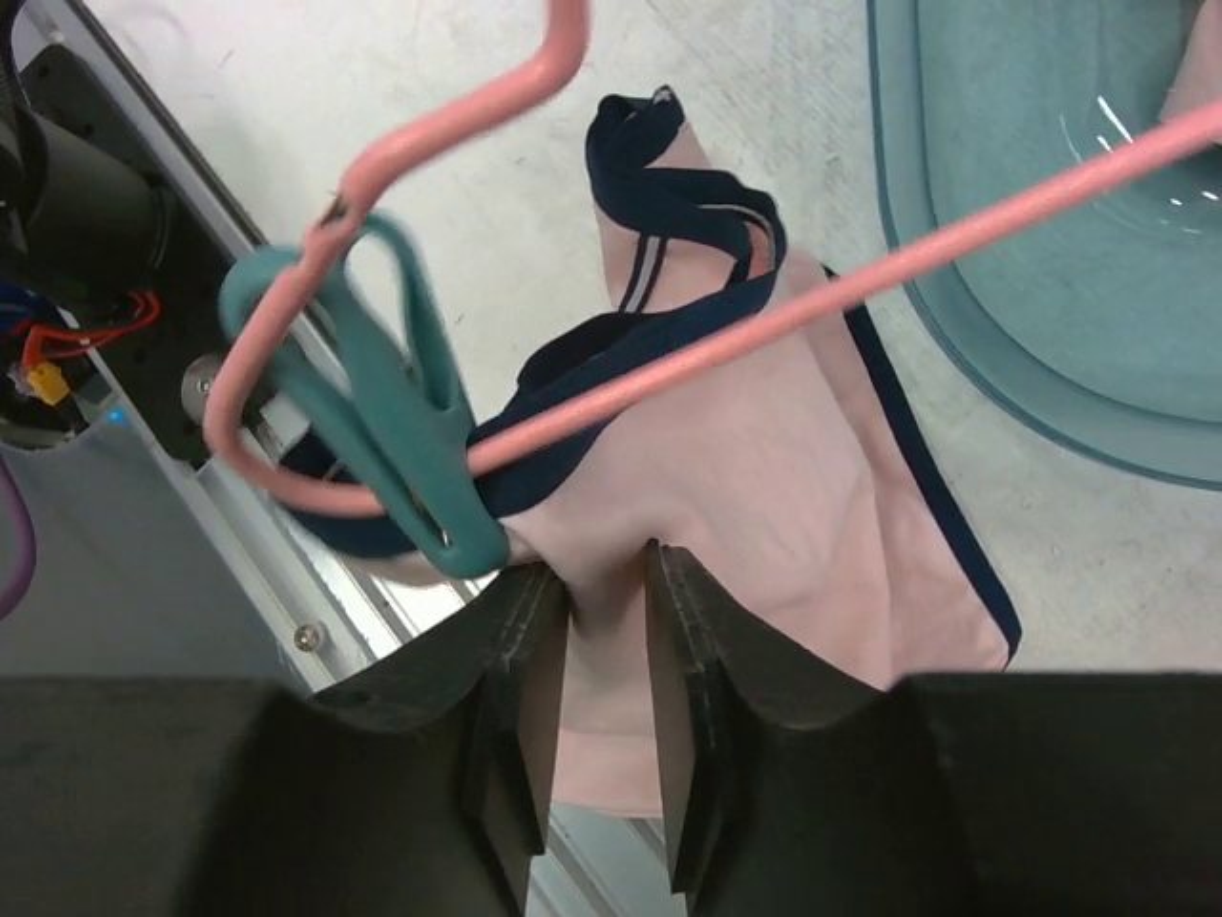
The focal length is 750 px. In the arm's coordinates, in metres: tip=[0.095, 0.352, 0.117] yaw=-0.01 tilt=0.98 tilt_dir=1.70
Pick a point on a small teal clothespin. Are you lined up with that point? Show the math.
Small teal clothespin: at (405, 421)
Spot straight below the gripper: (592, 550)
Offset right in the picture ≈ -0.014 m
Offset up in the picture ≈ 0.019 m
Picture right, in the arm's axes = (cos(yaw), sin(yaw)) = (cos(-0.01), sin(-0.01)) = (1.000, -0.010)
Picture up, in the arm's axes = (-sin(yaw), cos(yaw)) = (0.010, 1.000)
Move = offset right × picture right + offset up × picture up = -0.014 × (1.000, -0.010) + 0.019 × (0.010, 1.000) = (-0.014, 0.019) m
New position = tip + move = (0.095, 0.352) + (-0.014, 0.019) = (0.081, 0.371) m
Length of the move = √((-0.014)² + 0.019²) = 0.024 m
Lined up (within 0.02 m)? 0.024 ≥ 0.02, so no
